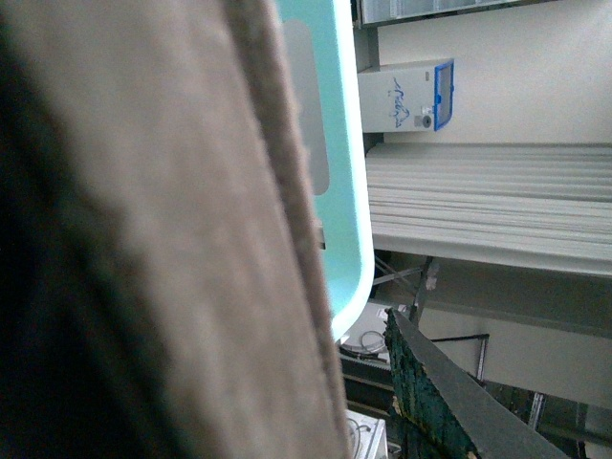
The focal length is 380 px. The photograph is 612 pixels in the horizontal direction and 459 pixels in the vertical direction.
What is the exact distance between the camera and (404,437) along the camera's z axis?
3.38 inches

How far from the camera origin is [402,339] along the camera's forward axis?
0.282 ft

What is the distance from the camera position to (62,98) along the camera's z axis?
0.165ft

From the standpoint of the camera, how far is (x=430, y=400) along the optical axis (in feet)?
0.240

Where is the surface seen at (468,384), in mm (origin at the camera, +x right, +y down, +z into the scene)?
(30, 27, 69)

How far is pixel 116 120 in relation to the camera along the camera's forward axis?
0.172 ft

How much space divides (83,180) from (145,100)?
14 millimetres

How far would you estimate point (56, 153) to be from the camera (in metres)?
0.050

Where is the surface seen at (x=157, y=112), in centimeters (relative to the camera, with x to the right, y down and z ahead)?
(-2.2, -1.8, 5.6)

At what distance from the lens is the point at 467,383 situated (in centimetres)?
6.9

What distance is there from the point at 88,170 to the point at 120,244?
0.035ft

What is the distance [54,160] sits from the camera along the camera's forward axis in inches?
1.99

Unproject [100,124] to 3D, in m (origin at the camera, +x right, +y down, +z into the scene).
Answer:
(-0.028, -0.015, 0.052)

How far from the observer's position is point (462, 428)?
0.062 metres
